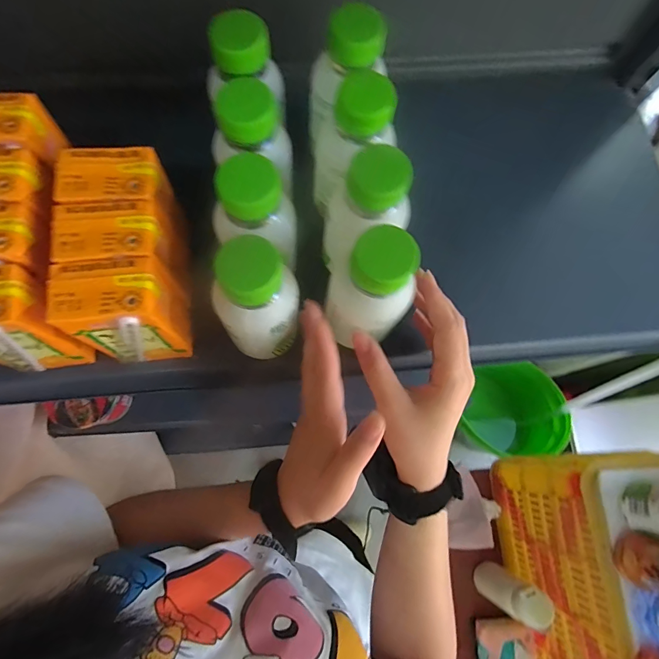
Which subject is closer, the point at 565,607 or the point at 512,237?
the point at 512,237

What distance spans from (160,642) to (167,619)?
15 mm

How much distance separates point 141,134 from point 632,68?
1.799 feet

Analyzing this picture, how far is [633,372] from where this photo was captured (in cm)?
104.4

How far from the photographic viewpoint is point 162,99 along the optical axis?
1.592ft

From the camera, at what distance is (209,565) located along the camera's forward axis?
0.27 m

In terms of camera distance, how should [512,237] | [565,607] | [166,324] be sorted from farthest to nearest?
[565,607], [512,237], [166,324]

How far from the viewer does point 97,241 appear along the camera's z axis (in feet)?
0.83

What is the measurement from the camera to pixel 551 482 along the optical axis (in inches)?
28.72

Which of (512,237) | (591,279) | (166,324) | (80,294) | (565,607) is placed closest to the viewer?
(80,294)

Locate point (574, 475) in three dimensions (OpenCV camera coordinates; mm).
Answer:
(410, 248, 684)

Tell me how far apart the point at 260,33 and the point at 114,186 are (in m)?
0.15

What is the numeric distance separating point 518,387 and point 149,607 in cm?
140.6

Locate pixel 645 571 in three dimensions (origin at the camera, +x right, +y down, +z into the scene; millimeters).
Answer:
(429, 332, 555)

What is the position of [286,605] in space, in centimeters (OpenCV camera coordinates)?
(-3.0, 18.9, 25.9)

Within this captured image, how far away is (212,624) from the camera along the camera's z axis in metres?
0.23

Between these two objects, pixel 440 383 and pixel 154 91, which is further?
pixel 154 91

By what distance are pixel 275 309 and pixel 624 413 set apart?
1315 mm

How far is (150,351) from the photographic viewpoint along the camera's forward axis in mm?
317

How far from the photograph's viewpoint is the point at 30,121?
0.920ft

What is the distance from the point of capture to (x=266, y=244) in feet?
0.78

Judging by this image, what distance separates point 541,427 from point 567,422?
0.12 metres

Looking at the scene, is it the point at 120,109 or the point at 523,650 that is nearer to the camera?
the point at 120,109
